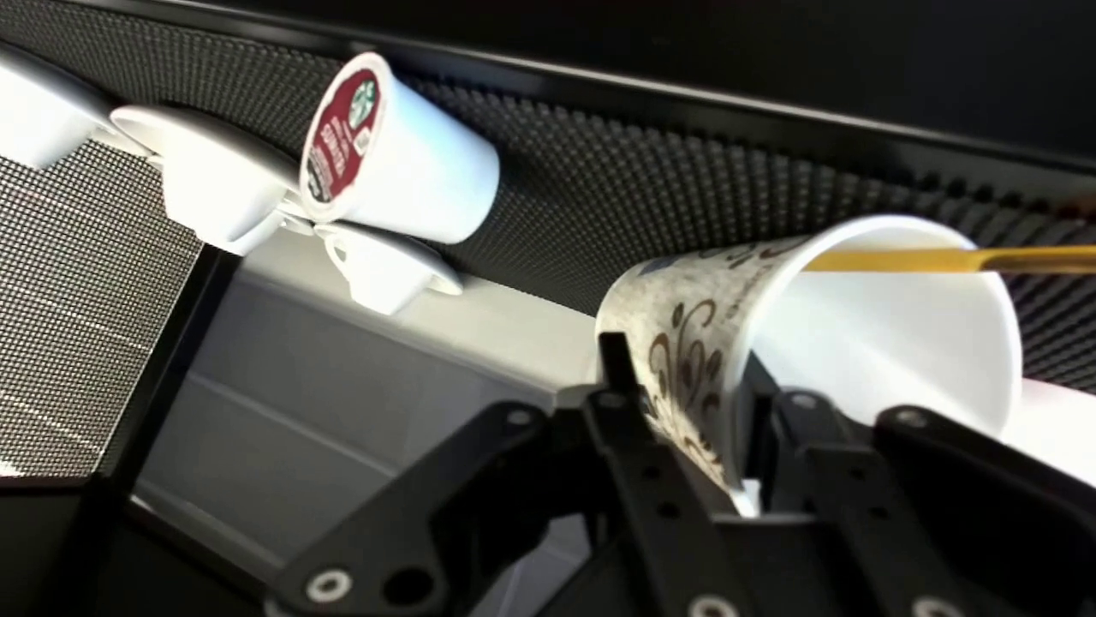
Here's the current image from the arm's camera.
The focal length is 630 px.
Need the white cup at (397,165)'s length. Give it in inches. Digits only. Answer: 2.4
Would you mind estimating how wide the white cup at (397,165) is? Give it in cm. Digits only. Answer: 4.2
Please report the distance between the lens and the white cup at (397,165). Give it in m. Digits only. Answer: 0.172
